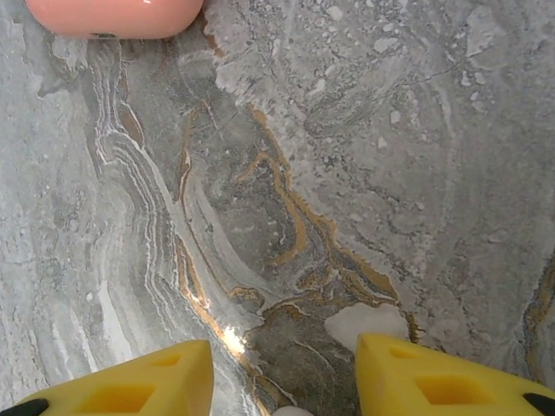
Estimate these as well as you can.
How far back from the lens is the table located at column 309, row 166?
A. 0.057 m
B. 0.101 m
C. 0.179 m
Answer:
B
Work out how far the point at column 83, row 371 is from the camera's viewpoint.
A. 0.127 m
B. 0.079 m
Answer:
A
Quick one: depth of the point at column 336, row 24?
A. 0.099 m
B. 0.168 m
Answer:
A
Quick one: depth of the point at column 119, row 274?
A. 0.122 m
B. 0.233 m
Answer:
A
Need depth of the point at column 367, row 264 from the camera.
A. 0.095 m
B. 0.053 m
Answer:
A
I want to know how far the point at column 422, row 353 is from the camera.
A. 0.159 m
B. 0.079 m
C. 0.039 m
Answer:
B
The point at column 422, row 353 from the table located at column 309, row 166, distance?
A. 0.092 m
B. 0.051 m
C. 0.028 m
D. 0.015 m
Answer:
B
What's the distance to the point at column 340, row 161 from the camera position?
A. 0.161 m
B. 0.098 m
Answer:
B
